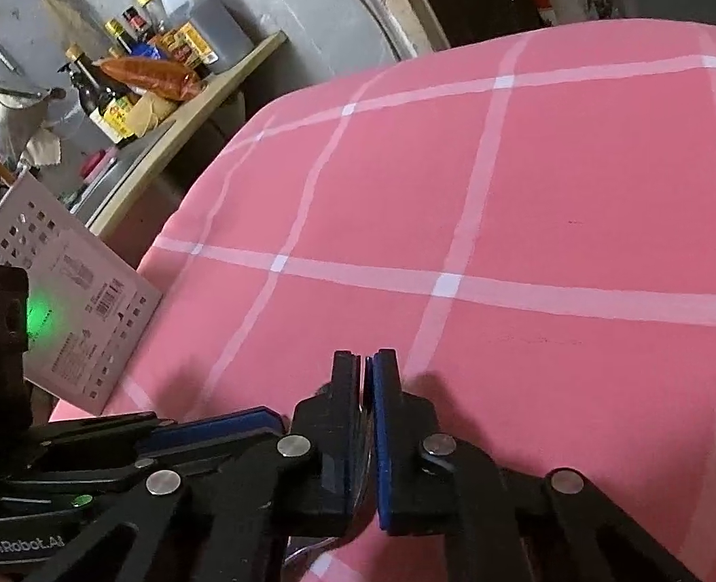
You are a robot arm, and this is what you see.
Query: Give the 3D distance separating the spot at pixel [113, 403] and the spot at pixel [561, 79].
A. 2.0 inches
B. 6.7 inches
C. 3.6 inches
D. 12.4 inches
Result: D. 12.4 inches
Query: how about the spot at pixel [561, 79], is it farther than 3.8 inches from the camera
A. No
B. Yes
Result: B. Yes
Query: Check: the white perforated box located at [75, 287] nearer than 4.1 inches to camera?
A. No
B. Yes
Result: A. No
